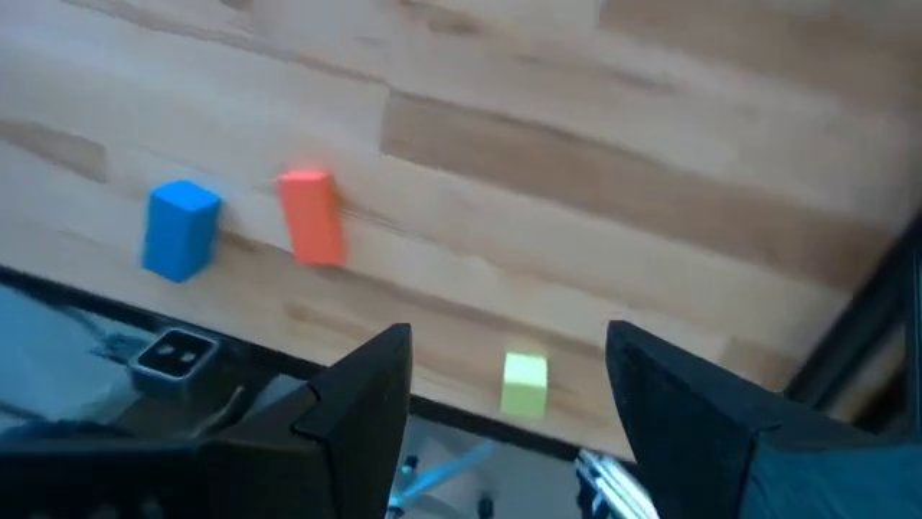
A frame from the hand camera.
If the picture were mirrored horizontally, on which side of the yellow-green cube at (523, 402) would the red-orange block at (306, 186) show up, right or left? right
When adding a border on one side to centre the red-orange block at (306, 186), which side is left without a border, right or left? right
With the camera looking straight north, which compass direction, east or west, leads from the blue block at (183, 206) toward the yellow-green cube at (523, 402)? east
